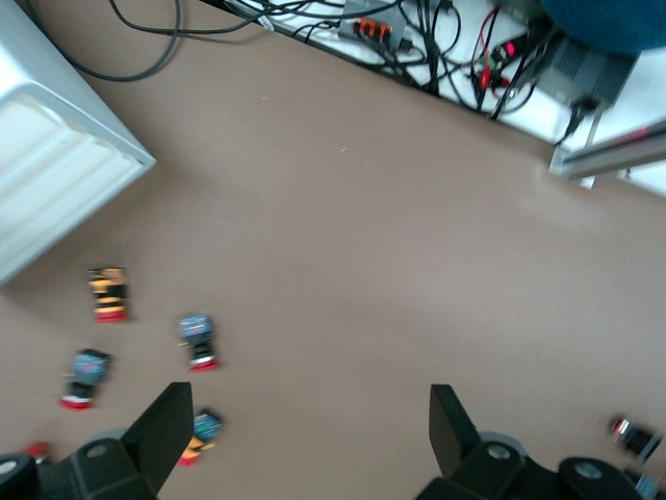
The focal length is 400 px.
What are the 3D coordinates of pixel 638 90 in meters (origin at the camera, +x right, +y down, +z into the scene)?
(0.506, -0.275, 0.670)

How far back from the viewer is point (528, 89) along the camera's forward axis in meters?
0.644

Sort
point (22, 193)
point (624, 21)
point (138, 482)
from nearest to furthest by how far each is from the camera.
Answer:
1. point (138, 482)
2. point (22, 193)
3. point (624, 21)

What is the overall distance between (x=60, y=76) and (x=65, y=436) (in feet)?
1.580

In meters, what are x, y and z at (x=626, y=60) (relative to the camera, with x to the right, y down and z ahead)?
(0.441, -0.293, 0.607)

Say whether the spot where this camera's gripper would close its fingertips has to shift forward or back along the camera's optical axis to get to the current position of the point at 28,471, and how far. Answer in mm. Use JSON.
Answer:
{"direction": "back", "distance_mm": 66}

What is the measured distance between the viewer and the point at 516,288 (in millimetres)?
647

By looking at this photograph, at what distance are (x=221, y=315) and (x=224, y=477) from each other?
24.3cm

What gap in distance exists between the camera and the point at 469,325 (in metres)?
0.639

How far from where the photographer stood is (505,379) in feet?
2.125

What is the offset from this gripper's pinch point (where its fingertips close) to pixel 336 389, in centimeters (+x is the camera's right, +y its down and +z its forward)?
(1.1, 14.3, 45.1)

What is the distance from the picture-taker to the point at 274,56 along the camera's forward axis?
59.6 centimetres

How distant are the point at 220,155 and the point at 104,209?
18.1 cm

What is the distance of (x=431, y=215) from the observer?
62.8 cm

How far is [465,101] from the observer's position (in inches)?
24.99

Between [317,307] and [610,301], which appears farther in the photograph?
[610,301]

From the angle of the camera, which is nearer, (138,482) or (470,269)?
(138,482)

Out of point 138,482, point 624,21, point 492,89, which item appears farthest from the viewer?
point 492,89

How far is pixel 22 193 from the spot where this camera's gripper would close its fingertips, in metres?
0.433

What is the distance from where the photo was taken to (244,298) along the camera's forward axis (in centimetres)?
59.7

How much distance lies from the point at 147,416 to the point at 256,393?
0.505 m

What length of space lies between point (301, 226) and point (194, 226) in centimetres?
15.6

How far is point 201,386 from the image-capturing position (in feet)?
1.939

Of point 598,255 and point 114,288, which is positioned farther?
point 598,255

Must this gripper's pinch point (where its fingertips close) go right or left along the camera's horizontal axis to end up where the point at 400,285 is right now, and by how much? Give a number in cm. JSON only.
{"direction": "right", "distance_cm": 10.9}

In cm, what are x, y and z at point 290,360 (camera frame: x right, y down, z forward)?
(-6.8, 16.0, 60.6)

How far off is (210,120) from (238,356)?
350mm
